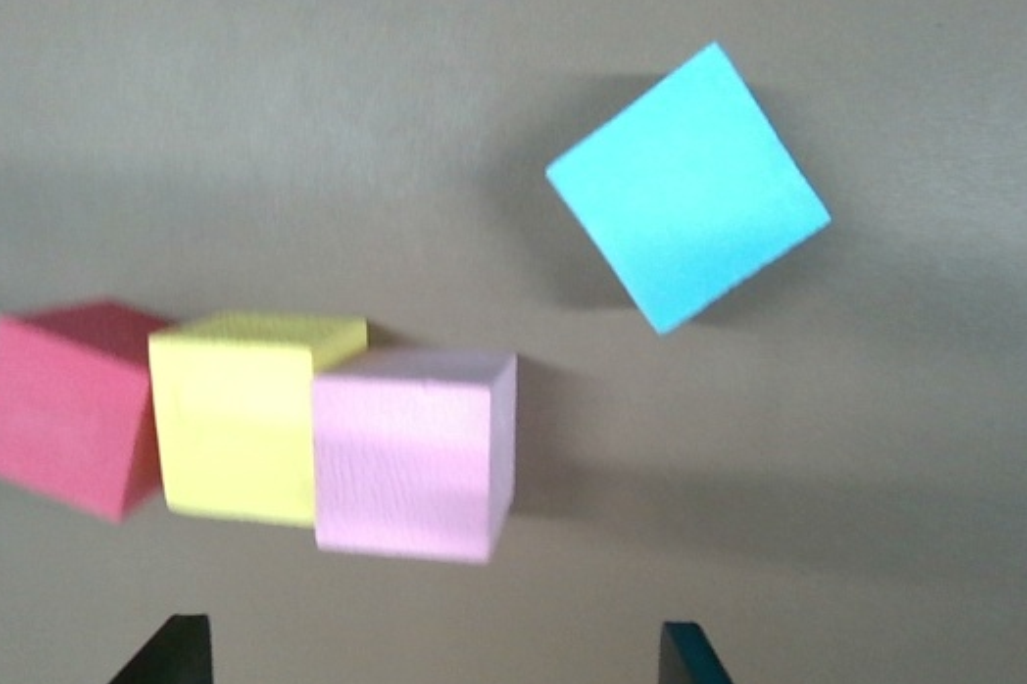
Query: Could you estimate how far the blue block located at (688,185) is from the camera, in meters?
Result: 0.221
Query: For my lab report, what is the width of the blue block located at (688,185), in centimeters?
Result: 6.0
